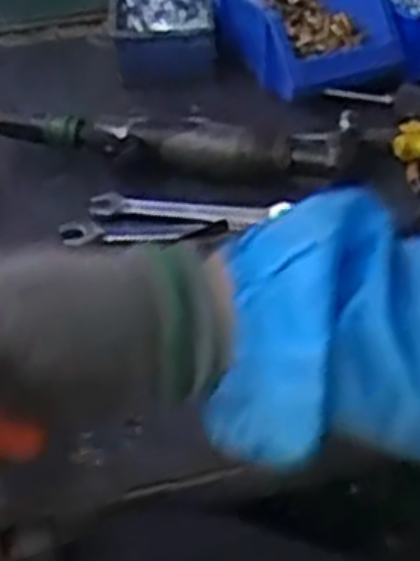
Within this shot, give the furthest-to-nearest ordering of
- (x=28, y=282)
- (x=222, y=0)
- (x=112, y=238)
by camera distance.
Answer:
(x=222, y=0) > (x=112, y=238) > (x=28, y=282)

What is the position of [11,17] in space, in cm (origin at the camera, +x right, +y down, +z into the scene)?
(-20.9, -27.6, 110.3)

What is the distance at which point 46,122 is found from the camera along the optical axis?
82.5 cm

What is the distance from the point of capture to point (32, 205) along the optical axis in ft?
2.576

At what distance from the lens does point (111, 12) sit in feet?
3.273

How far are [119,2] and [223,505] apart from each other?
59.7 centimetres

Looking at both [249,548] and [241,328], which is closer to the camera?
[241,328]

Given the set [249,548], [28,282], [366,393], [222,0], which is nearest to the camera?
[28,282]

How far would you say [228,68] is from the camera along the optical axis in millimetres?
925

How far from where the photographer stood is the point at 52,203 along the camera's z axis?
783 millimetres

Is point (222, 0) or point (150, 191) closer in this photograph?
point (150, 191)

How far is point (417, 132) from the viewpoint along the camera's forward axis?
0.800 meters

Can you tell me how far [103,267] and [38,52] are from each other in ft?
2.151

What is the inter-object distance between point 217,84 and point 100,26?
0.568 feet

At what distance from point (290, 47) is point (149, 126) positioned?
157 millimetres

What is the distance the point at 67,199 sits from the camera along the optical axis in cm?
78.5

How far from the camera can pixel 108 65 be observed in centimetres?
97.7

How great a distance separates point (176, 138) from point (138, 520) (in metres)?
0.344

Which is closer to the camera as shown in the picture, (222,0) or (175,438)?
(175,438)

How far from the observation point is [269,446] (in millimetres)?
422

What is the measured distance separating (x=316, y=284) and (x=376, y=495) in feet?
0.599

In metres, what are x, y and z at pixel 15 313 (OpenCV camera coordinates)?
(-0.072, 0.012, 0.382)

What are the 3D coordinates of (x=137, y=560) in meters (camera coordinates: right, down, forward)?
(-0.037, 0.144, 0.525)
